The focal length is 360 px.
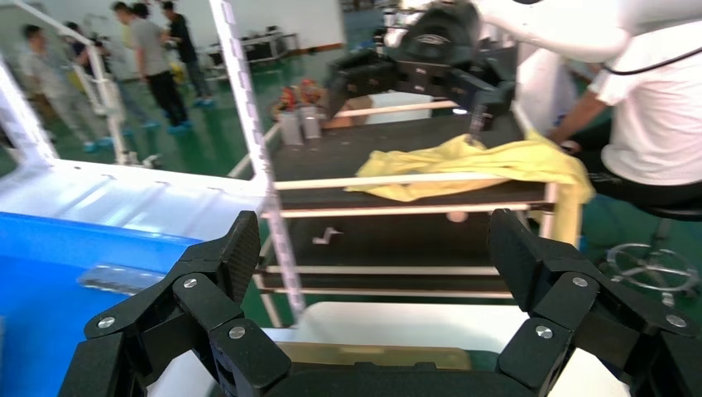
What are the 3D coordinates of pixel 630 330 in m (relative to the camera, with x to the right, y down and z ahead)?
(0.073, 0.034, 0.094)

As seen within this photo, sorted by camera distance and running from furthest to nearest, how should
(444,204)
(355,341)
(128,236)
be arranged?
(444,204) > (355,341) > (128,236)

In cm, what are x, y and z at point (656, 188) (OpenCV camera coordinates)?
(97.4, -4.7, 113.9)

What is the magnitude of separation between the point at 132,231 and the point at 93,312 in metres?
0.11

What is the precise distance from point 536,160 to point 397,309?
2.207 ft

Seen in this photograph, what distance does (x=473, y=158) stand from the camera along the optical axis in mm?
1175

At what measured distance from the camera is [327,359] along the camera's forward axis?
651 millimetres

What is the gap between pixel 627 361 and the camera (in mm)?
99

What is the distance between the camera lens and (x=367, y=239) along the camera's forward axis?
64.14 inches

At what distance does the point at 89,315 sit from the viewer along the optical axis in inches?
17.16

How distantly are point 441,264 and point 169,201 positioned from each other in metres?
1.09

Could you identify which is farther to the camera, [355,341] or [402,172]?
[402,172]

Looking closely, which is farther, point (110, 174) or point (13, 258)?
point (110, 174)

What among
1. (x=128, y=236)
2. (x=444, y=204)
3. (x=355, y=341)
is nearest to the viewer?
(x=128, y=236)

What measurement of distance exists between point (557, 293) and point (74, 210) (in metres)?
0.79

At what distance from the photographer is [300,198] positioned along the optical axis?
1260 mm

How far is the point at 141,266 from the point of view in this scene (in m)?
0.48

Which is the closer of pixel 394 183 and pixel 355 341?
pixel 355 341

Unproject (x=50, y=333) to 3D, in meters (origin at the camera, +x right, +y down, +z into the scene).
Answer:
(-0.349, 0.152, 0.414)

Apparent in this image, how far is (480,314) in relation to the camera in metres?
0.76

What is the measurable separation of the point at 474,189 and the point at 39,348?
1.09 metres

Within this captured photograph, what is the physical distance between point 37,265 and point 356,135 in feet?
4.36

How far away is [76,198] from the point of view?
0.68 meters
